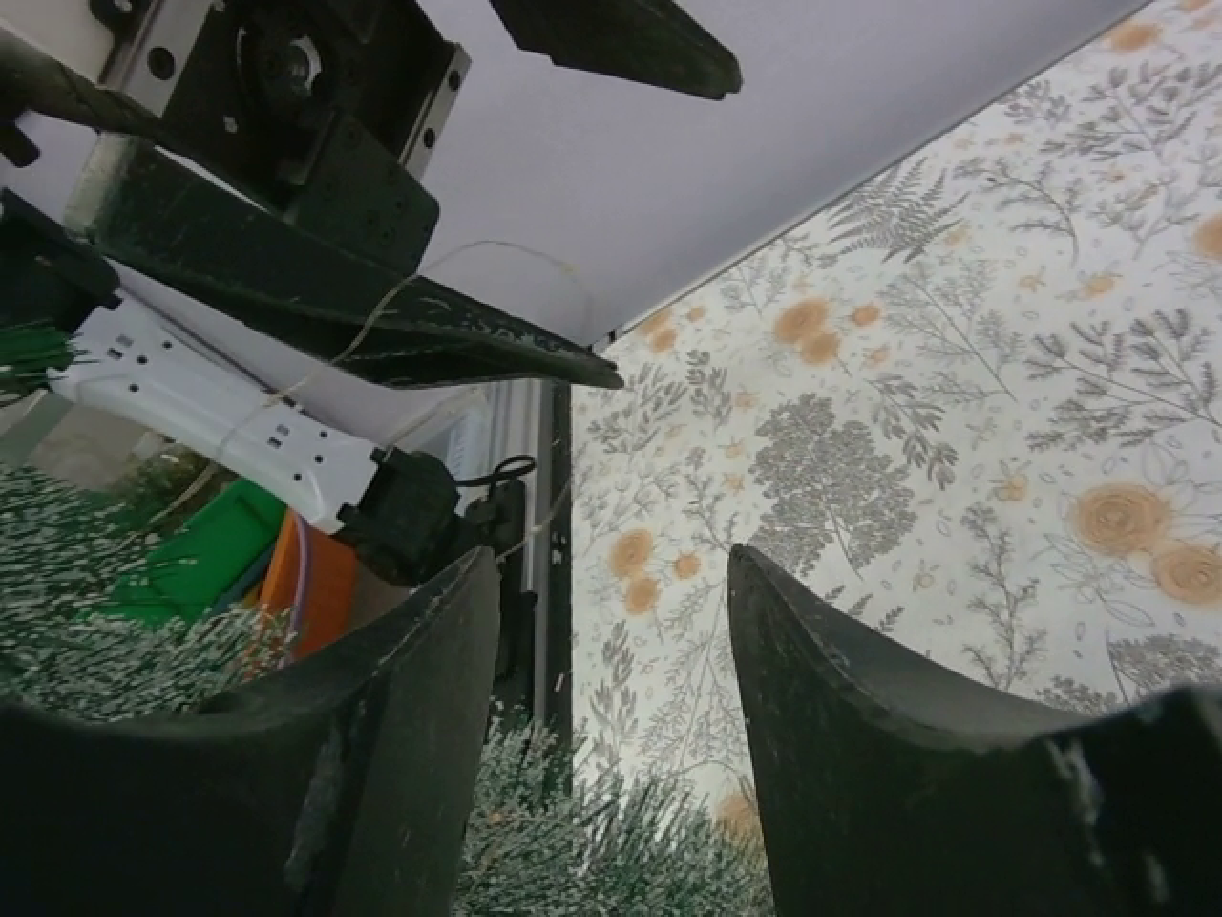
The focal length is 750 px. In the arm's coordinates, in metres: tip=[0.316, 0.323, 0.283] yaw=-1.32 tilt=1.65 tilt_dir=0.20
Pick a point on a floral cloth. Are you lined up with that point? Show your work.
Floral cloth: pixel (944, 400)
Where the gripper would land if lowered vertically: (988, 892)
Error right in the image ~ 0.067 m, ignoring height (the point only appears left of the landing spot because of the viewpoint)
Error up in the image ~ 0.257 m
Image right, in the arm's axes = (cos(yaw), sin(yaw)) = (cos(-1.32), sin(-1.32)) = (0.248, -0.969)
Image up, in the arm's axes = (-sin(yaw), cos(yaw)) = (0.969, 0.248)
Move = error right * image right + error up * image up = 0.067 * (0.248, -0.969) + 0.257 * (0.969, 0.248) = (0.266, -0.001) m
Goal = tip + move = (0.316, 0.323) + (0.266, -0.001) = (0.582, 0.322) m
Distance to move = sqrt(0.266**2 + (-0.001)**2) = 0.266 m
Lined up (within 0.02 m)? 0.266 >= 0.02, so no
